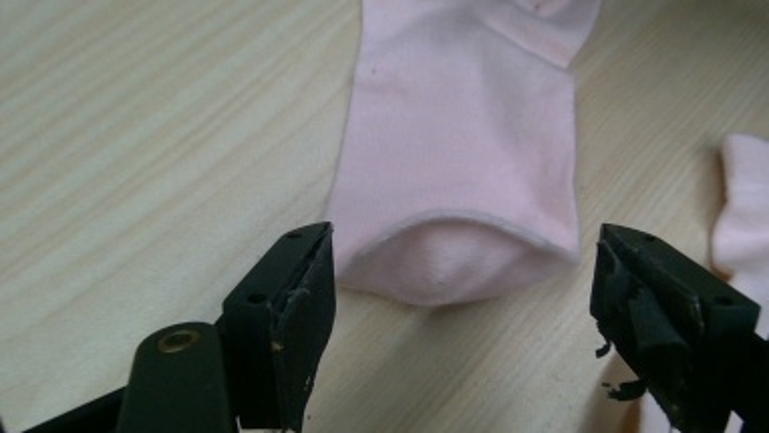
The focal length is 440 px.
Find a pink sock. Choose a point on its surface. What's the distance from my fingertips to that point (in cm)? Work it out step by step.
Where the fingertips would meet: at (464, 260), depth ≈ 11.4 cm
Pink sock: at (451, 210), depth ≈ 14.4 cm
Ahead = object depth − fingertip depth = 14.4 − 11.4 = 3.0 cm
Right of the fingertips ≈ -0.1 cm
Down from the fingertips ≈ -1.5 cm
Total distance = √(ahead² + right² + down²) = √(3.0² + (-0.1)² + (-1.5)²) = 3.4 cm
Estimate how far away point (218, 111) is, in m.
0.15
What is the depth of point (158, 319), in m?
0.13
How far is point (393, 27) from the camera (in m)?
0.17
